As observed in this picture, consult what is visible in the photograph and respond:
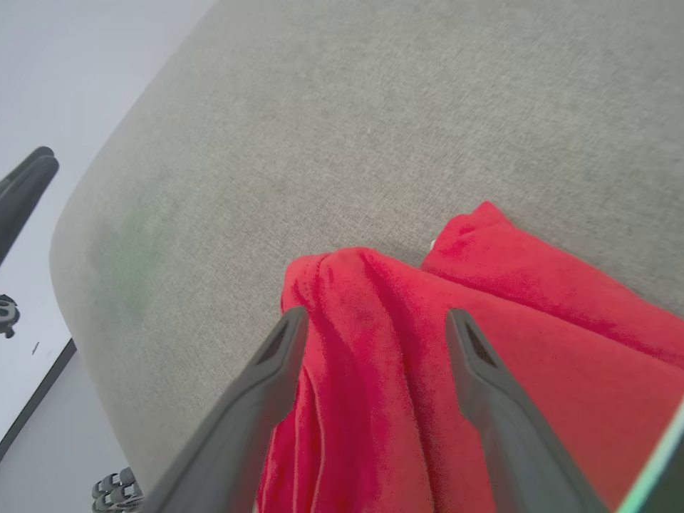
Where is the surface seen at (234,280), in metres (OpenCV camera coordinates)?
(-0.069, 0.016, 0.232)

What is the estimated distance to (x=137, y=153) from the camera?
39.5cm

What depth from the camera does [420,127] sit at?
201 millimetres

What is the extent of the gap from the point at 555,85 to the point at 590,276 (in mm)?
110

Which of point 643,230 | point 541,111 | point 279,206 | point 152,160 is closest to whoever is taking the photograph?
point 643,230

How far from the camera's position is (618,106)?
6.00 inches

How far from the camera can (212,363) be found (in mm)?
223

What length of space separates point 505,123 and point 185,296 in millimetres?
233

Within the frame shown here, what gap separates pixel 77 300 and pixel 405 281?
0.352 meters

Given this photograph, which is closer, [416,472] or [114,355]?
[416,472]

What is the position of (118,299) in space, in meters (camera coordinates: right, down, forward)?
(-0.188, 0.037, 0.309)

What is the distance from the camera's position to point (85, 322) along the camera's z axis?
333 millimetres

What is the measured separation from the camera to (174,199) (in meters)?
0.309

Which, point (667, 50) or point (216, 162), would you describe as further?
point (216, 162)

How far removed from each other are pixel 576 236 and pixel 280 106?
231mm

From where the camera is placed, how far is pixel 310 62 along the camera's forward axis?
286 mm

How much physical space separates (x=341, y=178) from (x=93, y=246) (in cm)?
29.1

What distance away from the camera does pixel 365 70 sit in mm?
246

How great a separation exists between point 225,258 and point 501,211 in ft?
0.582

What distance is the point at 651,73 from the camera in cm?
15.2

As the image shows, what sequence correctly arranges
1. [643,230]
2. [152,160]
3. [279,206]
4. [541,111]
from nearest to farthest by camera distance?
1. [643,230]
2. [541,111]
3. [279,206]
4. [152,160]

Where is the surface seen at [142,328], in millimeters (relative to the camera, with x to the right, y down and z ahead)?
(-152, 55, 278)
